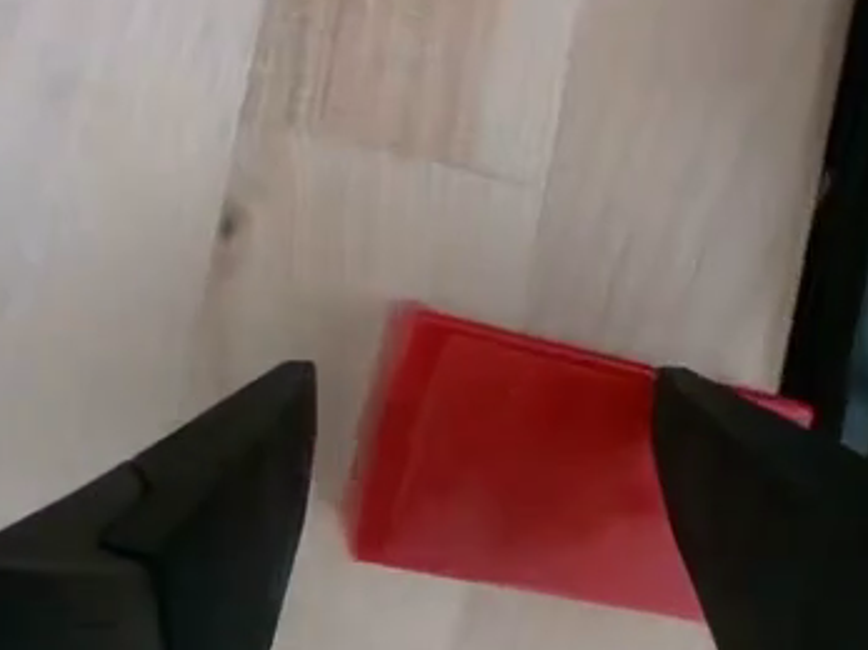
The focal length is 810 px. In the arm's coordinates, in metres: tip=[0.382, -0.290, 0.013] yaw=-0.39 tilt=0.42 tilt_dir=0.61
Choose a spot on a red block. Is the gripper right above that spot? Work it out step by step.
Red block: at (561, 473)
Spot straight below the gripper: (479, 399)
Offset right in the picture: about 0.010 m
Offset up in the picture: about -0.010 m
Picture right, in the arm's axes = (cos(yaw), sin(yaw)) = (cos(-0.39), sin(-0.39)) = (0.925, -0.380)
Picture up, in the arm's axes = (-sin(yaw), cos(yaw)) = (0.380, 0.925)
Move = offset right * picture right + offset up * picture up = 0.010 * (0.925, -0.380) + (-0.010) * (0.380, 0.925) = (0.005, -0.013) m
Target = tip + move = (0.382, -0.290) + (0.005, -0.013) = (0.387, -0.303) m
Distance to move = sqrt(0.005^2 + (-0.013)^2) = 0.014 m
Lined up (within 0.02 m)? 0.014 < 0.02, so yes
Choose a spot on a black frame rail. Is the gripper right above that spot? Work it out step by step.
Black frame rail: at (861, 176)
Spot straight below the gripper: (479, 399)
Offset right in the picture: about 0.069 m
Offset up in the picture: about 0.032 m
Picture right, in the arm's axes = (cos(yaw), sin(yaw)) = (cos(-0.39), sin(-0.39)) = (0.925, -0.380)
Picture up, in the arm's axes = (-sin(yaw), cos(yaw)) = (0.380, 0.925)
Move = offset right * picture right + offset up * picture up = 0.069 * (0.925, -0.380) + 0.032 * (0.380, 0.925) = (0.076, 0.003) m
Target = tip + move = (0.382, -0.290) + (0.076, 0.003) = (0.458, -0.287) m
Distance to move = sqrt(0.076^2 + 0.003^2) = 0.076 m
Lined up (within 0.02 m)? 0.076 >= 0.02, so no
